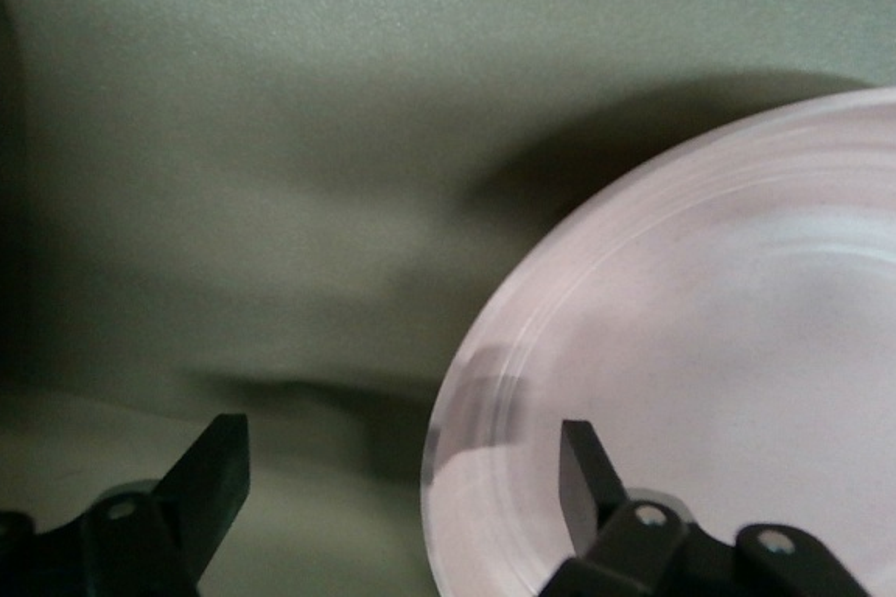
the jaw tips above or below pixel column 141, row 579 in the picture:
above
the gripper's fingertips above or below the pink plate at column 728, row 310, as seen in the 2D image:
below
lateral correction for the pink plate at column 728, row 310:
84 mm to the right
